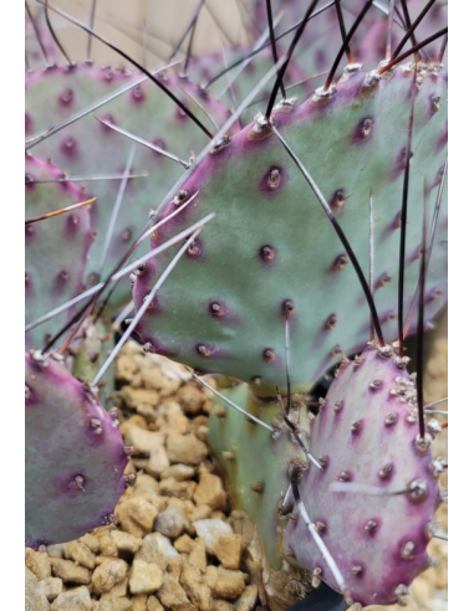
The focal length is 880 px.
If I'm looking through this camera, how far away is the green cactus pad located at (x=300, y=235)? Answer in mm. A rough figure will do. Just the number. 242
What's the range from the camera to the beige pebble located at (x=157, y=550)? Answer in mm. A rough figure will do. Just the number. 265
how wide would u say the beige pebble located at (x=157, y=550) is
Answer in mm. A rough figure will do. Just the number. 11
